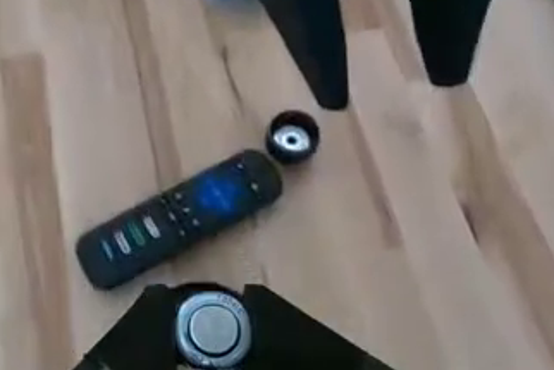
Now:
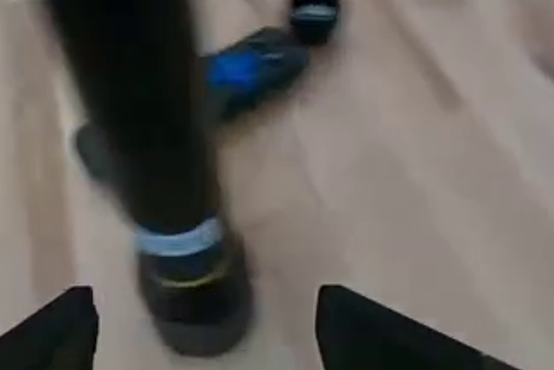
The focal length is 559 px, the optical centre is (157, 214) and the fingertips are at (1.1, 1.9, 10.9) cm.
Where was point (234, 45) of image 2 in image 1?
[221, 164]
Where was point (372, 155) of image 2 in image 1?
[323, 288]
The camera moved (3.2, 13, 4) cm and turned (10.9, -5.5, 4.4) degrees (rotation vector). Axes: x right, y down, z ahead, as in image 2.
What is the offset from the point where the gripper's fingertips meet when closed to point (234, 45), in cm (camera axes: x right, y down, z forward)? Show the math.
Same point in image 1: (221, 164)
Lens distortion: small
Without the rotation = (221, 164) rotated by (-10.9, 5.5, -4.4) degrees = (276, 264)
Disparity in y = 264 − 45 = 219 px
Pixels from centre = 264 − 214 = 50 px
Depth = (focal length × move down − pixels from centre × move ahead) / disparity = (559 × 13 − 50 × 4) / 219 = (7267 − 200) / 219 = 7067 / 219 = 32.3 cm
Right of the camera = (x − centre x) × depth / focal length = (234 − 157) × 32.3 / 559 = 4.4 cm
Down from the camera = (y − centre y) × depth / focal length = (45 − 214) × 32.3 / 559 = -9.8 cm
From the fingertips = (right, down, depth) − fingertips = (4.4, -9.8, 32.3) − (1.1, 1.9, 10.9) = (3.3, -11.7, 21.4) cm
Between the fingers? no
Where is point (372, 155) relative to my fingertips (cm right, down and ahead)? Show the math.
Same point in image 1: (323, 288)
Lens distortion: small
Without the rotation = (323, 288) rotated by (-10.9, 5.5, -4.4) degrees = (402, 389)
Disparity in y = 389 − 155 = 234 px
Pixels from centre = 389 − 214 = 175 px
Depth = (focal length × move down − pixels from centre × move ahead) / disparity = (559 × 13 − 175 × 4) / 234 = (7267 − 700) / 234 = 6567 / 234 = 28.1 cm
Right of the camera = (x − centre x) × depth / focal length = (372 − 157) × 28.1 / 559 = 10.8 cm
Down from the camera = (y − centre y) × depth / focal length = (155 − 214) × 28.1 / 559 = -3.0 cm
From the fingertips = (right, down, depth) − fingertips = (10.8, -3.0, 28.1) − (1.1, 1.9, 10.9) = (9.7, -4.9, 17.2) cm
Between the fingers? no
